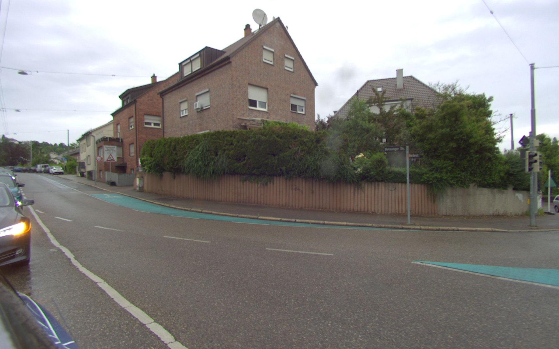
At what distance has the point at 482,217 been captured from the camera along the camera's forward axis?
14892 mm

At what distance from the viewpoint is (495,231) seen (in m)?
10.4

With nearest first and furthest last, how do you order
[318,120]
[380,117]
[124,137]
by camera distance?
[380,117] < [318,120] < [124,137]

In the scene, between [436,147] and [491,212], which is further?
[491,212]

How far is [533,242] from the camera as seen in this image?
827cm

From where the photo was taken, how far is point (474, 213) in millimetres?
15221

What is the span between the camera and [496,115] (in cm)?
1552

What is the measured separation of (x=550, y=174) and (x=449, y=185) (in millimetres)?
11430

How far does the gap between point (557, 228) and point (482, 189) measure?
12.3ft

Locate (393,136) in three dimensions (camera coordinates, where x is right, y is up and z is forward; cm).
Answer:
(973, 294, 2395)

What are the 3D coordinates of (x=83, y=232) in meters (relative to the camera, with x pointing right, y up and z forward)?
(-5.29, -1.59, 8.03)

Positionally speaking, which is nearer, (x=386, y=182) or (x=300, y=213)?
(x=300, y=213)

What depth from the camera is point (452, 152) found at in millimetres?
14615

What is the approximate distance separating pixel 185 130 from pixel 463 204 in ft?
63.7

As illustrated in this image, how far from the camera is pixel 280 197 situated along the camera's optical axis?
50.5ft

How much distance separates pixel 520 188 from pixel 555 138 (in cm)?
3743

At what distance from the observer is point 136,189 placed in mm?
23959

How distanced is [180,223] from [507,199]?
17.1 m

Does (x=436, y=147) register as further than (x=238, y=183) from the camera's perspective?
No

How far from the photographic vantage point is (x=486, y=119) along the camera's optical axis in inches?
580

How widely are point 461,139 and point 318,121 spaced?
12828 mm

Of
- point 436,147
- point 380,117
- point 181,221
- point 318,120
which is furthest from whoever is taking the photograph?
point 318,120

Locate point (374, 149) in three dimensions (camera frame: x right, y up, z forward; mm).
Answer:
(7924, 1897, 23193)
